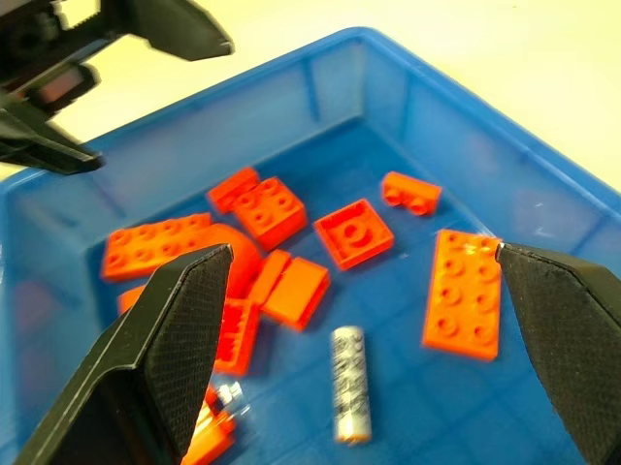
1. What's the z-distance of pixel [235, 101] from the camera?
It's about 22.9 cm away.
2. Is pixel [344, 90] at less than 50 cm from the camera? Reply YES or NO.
YES
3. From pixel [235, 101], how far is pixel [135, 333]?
Looks like 19.3 cm.
